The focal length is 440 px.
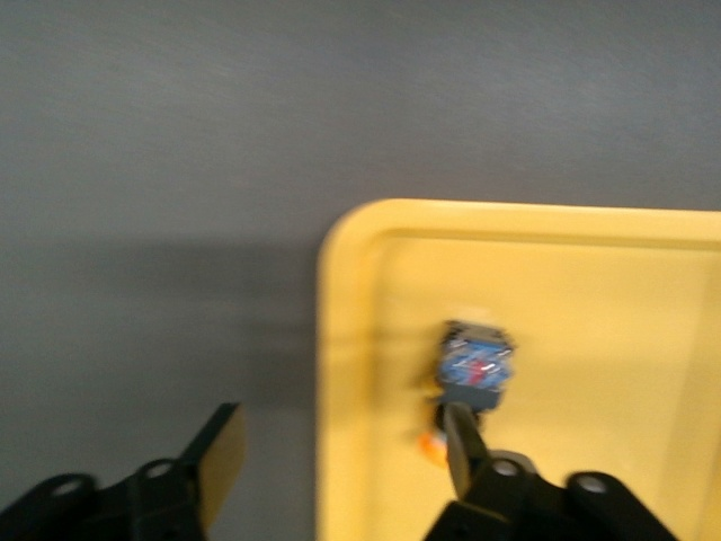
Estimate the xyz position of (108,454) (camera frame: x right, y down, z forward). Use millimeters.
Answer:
(-172, 123, 291)

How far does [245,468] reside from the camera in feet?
0.94

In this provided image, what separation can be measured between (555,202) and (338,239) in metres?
0.12

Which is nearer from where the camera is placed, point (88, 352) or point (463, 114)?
point (463, 114)

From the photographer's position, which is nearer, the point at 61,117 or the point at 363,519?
the point at 61,117

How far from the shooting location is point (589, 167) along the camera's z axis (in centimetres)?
23.2

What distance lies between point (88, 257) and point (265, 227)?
0.362 ft

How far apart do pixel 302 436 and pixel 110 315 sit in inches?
5.57

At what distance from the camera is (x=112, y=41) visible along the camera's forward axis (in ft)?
0.75

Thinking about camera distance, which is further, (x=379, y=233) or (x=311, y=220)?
(x=311, y=220)

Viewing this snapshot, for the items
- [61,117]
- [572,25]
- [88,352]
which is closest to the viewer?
[572,25]

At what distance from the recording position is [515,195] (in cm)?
23.7

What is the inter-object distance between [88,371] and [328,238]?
179mm

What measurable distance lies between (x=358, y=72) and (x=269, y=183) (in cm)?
7.6

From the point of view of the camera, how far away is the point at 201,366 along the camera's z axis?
0.27m

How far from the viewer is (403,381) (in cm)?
26.4

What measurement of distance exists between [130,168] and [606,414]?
0.32m

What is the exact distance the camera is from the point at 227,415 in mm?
144

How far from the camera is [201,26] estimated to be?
0.740 ft

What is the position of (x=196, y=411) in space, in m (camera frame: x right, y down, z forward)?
(-0.108, 0.090, 0.280)

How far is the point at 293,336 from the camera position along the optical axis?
26.4cm

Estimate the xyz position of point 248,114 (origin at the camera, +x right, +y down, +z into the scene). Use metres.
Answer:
(-0.062, -0.085, 0.235)

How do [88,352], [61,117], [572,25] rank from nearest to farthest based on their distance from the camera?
[572,25] → [61,117] → [88,352]
